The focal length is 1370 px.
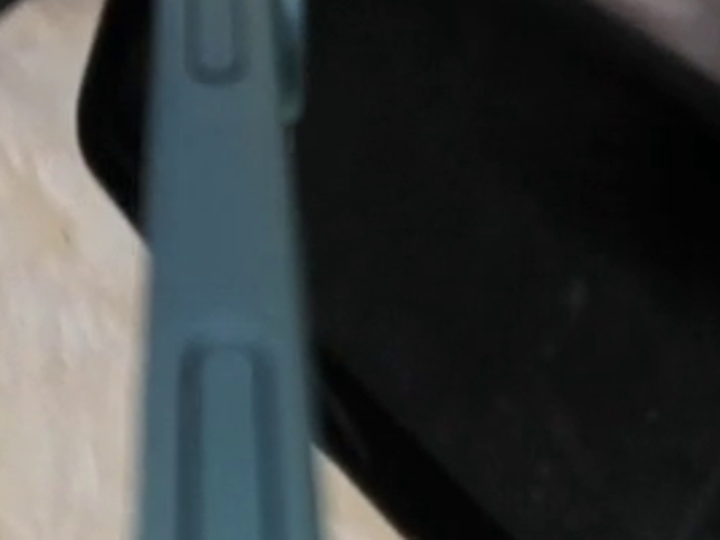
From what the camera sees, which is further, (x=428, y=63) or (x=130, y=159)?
(x=130, y=159)

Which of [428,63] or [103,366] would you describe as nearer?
[428,63]

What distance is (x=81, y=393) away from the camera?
280mm

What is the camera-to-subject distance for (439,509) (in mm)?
196

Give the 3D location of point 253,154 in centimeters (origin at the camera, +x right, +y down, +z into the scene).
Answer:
(-0.6, -0.6, 7.3)

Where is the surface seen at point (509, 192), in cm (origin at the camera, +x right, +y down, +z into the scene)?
(2.0, -1.1, 18.8)

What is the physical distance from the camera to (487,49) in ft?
0.62

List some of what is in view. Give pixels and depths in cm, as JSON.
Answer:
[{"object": "case", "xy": [544, 310], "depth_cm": 18.3}, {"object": "phone", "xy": [221, 471], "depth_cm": 5.5}]

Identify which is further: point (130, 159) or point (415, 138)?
point (130, 159)

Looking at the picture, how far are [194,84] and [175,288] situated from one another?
1.9cm

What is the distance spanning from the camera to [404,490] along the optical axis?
7.92 inches

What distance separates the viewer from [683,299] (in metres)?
0.17

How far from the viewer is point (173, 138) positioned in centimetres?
7.5

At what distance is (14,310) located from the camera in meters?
0.30

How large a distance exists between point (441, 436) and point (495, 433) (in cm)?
1.1

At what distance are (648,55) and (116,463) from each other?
146mm

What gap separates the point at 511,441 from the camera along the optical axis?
0.19m

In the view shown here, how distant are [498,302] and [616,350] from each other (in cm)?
2.1
